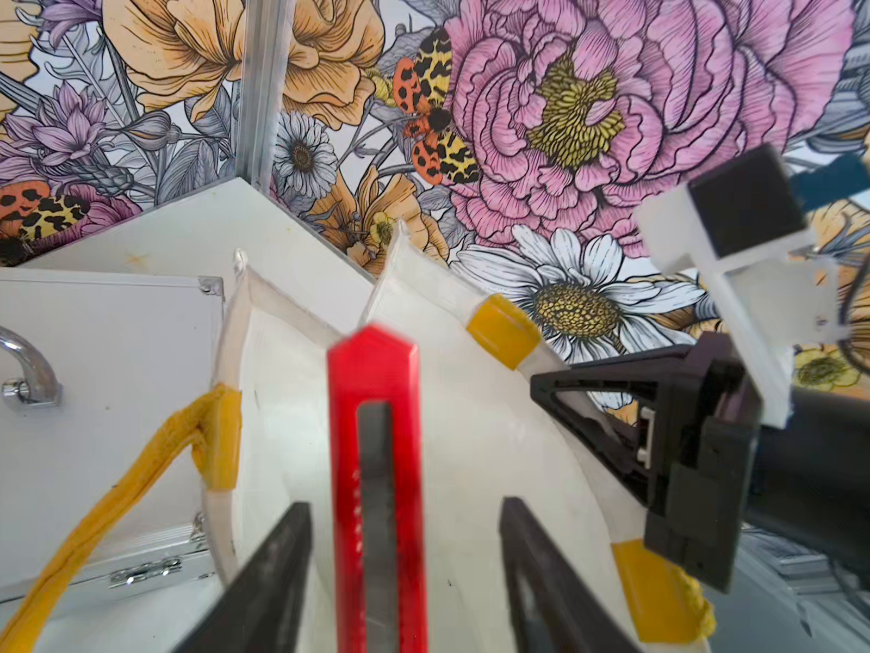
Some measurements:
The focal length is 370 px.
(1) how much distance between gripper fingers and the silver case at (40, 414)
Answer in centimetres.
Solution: About 20.5 centimetres.
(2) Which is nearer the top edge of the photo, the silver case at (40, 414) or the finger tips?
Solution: The silver case at (40, 414).
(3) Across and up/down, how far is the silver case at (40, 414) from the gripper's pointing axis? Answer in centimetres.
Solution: 18.5 centimetres left / 3.6 centimetres down.
